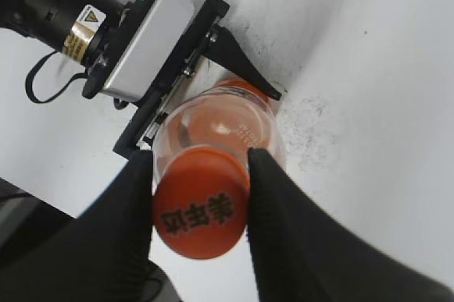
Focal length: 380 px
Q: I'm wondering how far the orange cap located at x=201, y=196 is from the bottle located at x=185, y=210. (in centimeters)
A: 0.6 centimeters
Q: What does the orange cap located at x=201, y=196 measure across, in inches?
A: 1.0 inches
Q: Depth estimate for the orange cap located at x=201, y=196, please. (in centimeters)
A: 10.7 centimeters
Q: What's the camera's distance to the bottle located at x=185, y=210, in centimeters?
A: 10.7 centimeters
